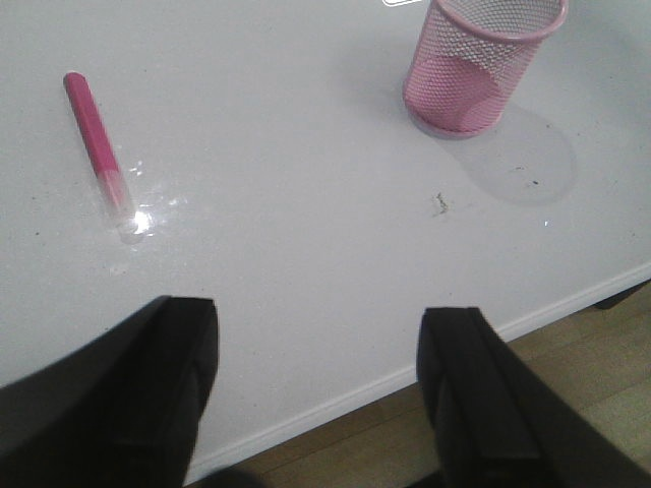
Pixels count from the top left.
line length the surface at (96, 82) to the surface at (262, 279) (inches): 8.1
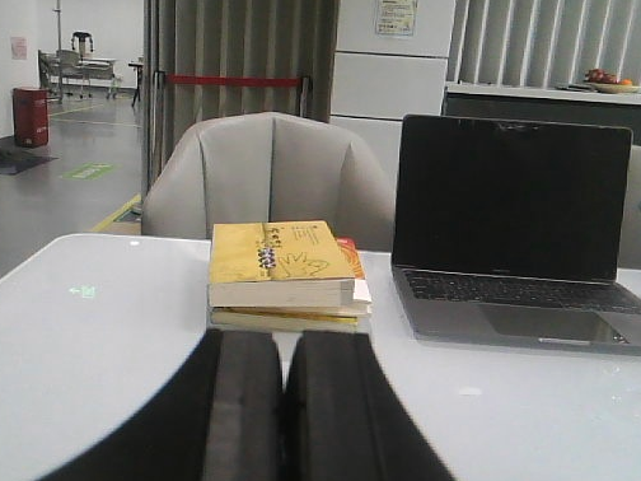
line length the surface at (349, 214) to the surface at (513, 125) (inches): 16.3
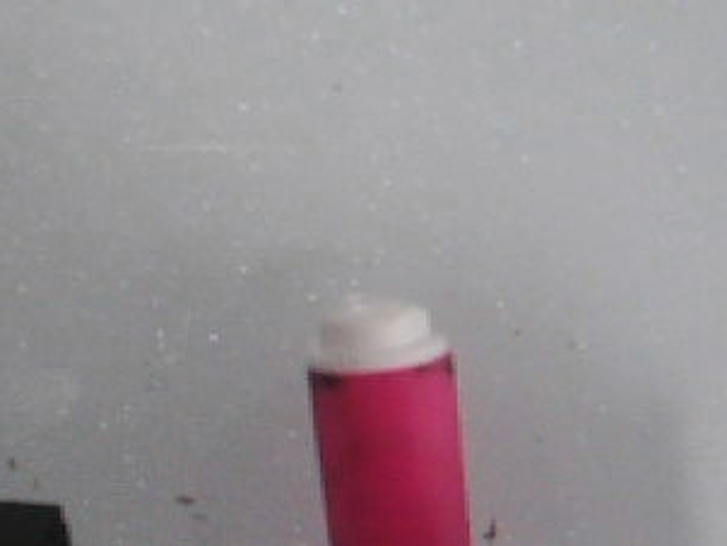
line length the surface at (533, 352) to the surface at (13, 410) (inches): 2.4
